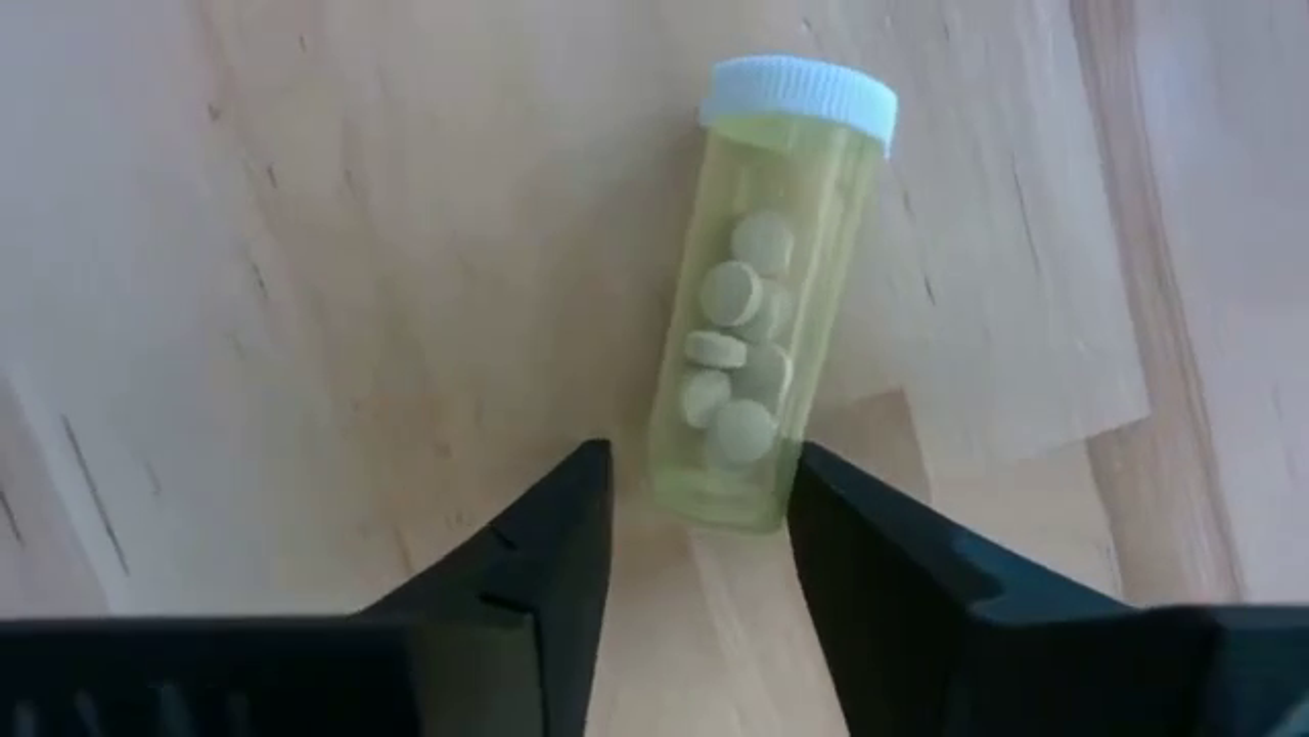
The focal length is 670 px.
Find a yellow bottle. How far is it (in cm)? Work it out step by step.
Location: (755, 308)
Edge pixels: (691, 517), (813, 60)
Apparent span = √((813 − 691)² + (517 − 60)²) = 473 px
Physical span ≈ 6.4 cm
Distance = focal length × physical span / apparent span = 670 × 6.4 / 473 = 9.1 cm
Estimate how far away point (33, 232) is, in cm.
9.0
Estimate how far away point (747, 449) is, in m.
0.094
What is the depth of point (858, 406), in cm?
10.8
